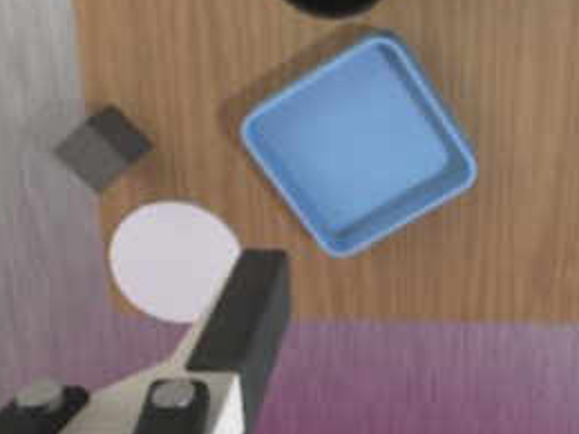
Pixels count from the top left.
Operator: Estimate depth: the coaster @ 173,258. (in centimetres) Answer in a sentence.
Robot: Relative to the camera, the coaster @ 173,258 sits at a depth of 60.1cm.
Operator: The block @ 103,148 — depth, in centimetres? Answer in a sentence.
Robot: Looking through the camera, the block @ 103,148 is about 53.1cm away.
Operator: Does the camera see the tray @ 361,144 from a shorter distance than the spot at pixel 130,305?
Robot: yep
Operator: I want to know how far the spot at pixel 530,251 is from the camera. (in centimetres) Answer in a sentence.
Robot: The range from the camera to the spot at pixel 530,251 is 54.6cm.
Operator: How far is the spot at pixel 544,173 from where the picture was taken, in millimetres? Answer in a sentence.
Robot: The spot at pixel 544,173 sits 519mm from the camera.
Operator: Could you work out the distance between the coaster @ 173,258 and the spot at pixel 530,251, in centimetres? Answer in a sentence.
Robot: A string stretched from the coaster @ 173,258 to the spot at pixel 530,251 would measure 26.6cm.
